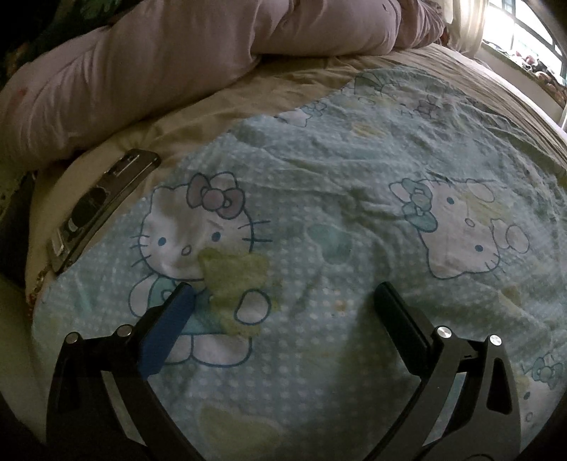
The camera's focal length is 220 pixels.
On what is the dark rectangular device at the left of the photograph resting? The device is resting on tan fabric next to the blue patterned sheet.
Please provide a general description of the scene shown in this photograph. The photograph shows a bed covered with a light blue sheet printed with cartoon cats wearing bows. A long, rolled bundle of pinkish-mauve fabric lies along the far edge, and a dark, flat rectangular device rests at the left. Two dark gripper fingers extend into the view from the bottom, and a bright window is visible at the upper right.
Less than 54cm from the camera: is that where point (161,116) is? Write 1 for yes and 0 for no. 1
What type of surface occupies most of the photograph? A bed with a patterned sheet
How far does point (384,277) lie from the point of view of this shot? I'd say 9.7cm.
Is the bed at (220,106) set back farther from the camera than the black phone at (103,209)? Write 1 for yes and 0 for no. 1
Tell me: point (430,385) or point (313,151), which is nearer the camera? That would be point (430,385).
